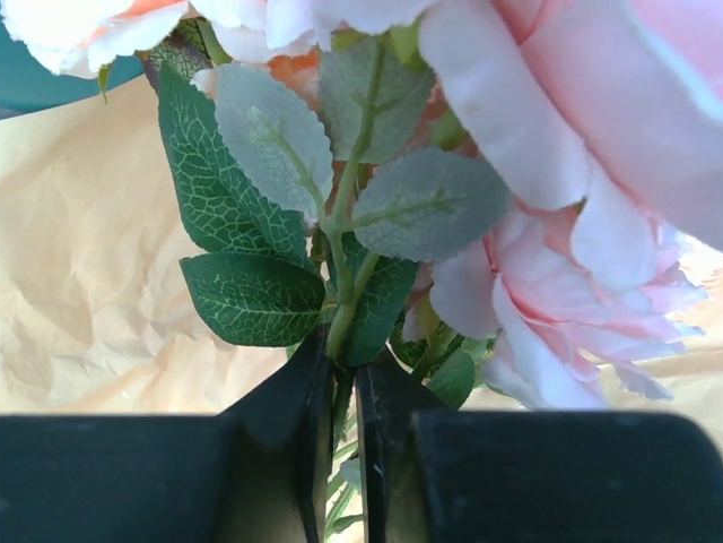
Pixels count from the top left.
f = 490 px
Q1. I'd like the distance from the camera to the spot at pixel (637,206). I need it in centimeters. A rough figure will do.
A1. 8 centimeters from the camera.

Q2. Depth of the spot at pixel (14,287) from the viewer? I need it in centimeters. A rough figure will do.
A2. It's roughly 26 centimeters from the lens.

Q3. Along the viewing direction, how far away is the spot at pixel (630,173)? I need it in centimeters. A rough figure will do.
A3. It's 7 centimeters away.

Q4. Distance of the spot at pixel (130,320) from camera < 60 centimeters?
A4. Yep.

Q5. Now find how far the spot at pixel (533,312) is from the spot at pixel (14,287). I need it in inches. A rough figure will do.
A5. Around 11 inches.

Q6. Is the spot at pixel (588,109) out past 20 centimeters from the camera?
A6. Nope.

